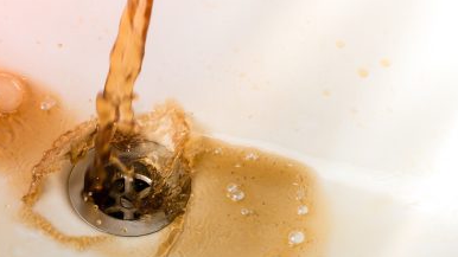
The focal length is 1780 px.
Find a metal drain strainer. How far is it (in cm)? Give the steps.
Location: (131, 190)
Endpoints: (68, 199), (189, 181)
Apparent size = sqrt((189 - 68)**2 + (199 - 181)**2) = 122 px
Real size ~ 6.7 cm
Distance from the camera = focal length * real size / apparent size = 1780 * 6.7 / 122 = 97.8 cm
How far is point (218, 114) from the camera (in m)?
0.98
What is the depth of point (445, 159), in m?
0.92
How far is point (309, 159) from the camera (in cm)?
95.0
